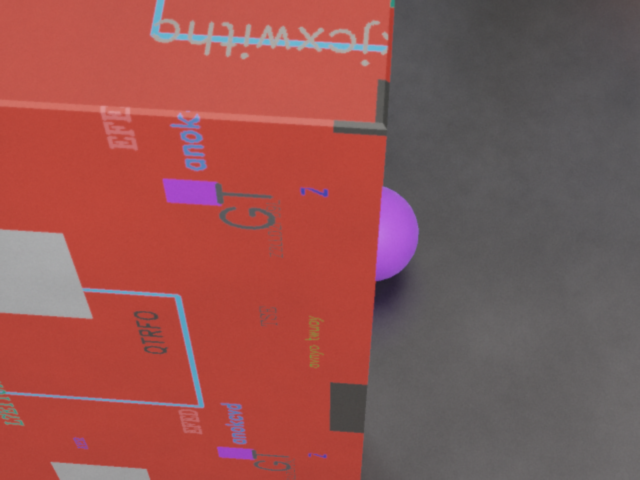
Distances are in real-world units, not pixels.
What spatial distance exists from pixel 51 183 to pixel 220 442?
0.13m

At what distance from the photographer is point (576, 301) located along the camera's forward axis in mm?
513

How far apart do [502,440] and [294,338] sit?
0.22 meters

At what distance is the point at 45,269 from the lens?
0.858ft

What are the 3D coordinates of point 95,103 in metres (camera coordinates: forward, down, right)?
(0.211, -0.023, -0.038)

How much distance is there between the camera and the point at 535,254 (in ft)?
1.72

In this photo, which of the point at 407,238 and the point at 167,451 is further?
the point at 407,238

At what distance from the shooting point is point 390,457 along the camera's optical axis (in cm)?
47.9

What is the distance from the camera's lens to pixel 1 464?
37.1 cm

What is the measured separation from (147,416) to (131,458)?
3.5 centimetres

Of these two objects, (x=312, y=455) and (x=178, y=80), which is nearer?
(x=178, y=80)

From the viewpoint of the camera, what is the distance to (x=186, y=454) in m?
0.35

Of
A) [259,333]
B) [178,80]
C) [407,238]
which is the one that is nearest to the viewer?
[178,80]

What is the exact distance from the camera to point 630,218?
534 millimetres

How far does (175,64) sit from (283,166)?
2.6 cm

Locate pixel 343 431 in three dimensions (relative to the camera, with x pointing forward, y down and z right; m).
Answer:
(0.327, 0.051, 0.006)

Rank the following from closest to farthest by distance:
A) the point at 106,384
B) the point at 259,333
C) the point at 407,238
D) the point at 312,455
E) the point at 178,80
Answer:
1. the point at 178,80
2. the point at 259,333
3. the point at 106,384
4. the point at 312,455
5. the point at 407,238

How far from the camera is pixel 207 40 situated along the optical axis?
0.22 meters

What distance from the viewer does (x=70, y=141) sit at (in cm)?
21.9

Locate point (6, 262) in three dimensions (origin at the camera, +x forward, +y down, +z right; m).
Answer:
(0.260, 0.005, -0.066)

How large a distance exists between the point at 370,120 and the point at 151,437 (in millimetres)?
163
